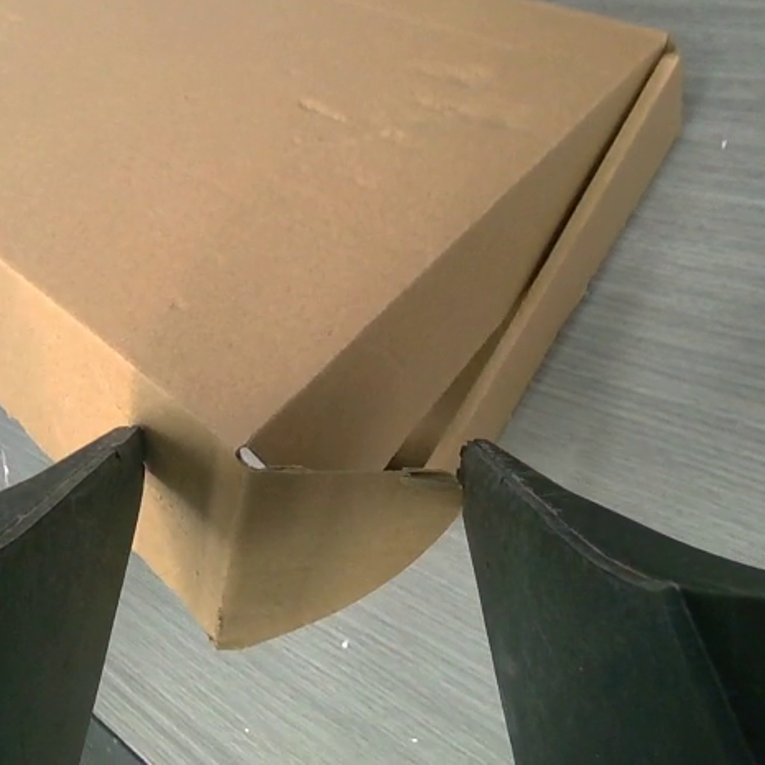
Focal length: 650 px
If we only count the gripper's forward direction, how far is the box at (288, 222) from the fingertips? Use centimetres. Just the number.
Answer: 5.2
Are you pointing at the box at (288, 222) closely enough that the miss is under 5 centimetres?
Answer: yes
